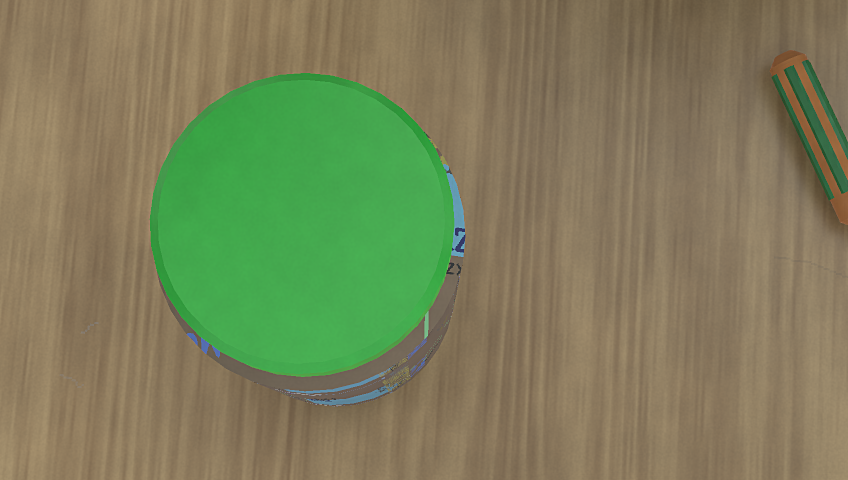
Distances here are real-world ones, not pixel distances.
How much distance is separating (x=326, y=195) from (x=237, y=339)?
3.4cm

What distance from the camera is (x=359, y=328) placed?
11.47 inches

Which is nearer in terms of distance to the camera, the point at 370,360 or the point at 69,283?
the point at 370,360

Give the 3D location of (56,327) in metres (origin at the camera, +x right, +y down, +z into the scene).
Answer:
(-0.108, 0.026, 0.423)

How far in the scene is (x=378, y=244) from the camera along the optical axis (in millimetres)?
294

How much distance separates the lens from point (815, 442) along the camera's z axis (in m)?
0.418

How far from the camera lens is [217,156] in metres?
0.296

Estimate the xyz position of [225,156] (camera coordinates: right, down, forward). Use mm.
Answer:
(-41, -17, 296)

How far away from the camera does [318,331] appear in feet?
0.955

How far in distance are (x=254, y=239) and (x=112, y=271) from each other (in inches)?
5.65

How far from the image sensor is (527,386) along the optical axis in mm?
420

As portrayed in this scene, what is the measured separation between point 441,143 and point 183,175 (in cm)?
14.6

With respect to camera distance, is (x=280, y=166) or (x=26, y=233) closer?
(x=280, y=166)

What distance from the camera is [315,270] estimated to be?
0.961 feet

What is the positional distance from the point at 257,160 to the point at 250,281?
2.5 centimetres

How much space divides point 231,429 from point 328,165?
0.146m

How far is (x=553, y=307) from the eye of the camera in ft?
1.390

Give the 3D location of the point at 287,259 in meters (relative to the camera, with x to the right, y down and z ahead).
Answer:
(-0.028, 0.004, 0.293)

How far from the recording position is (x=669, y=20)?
43.6cm

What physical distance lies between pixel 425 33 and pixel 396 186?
0.149 meters

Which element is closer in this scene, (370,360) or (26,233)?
(370,360)
